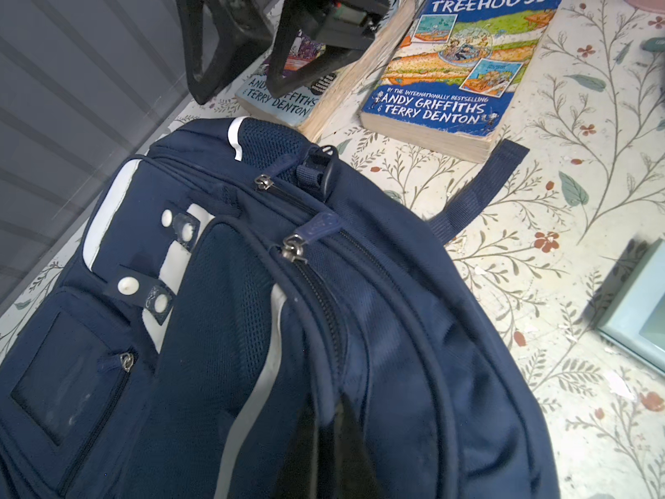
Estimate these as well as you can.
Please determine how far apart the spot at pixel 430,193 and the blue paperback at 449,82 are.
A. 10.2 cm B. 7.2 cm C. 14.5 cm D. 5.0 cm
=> A. 10.2 cm
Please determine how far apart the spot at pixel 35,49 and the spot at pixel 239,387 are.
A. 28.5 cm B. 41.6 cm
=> B. 41.6 cm
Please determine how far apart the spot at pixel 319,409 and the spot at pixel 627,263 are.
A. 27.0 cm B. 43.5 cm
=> A. 27.0 cm
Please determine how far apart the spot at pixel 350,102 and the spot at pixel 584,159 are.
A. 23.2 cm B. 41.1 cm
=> A. 23.2 cm
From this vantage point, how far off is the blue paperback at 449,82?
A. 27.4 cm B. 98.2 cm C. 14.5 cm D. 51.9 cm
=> A. 27.4 cm
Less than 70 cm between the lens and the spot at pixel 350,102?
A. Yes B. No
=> A. Yes
